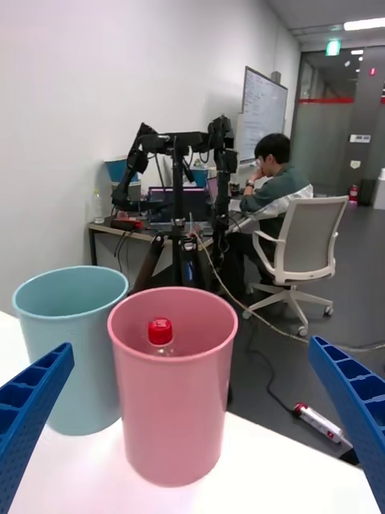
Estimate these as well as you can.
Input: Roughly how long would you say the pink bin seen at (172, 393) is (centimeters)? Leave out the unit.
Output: 26.9
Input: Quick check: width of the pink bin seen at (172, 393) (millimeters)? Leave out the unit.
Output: 141
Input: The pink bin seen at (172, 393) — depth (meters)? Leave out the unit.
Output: 0.348
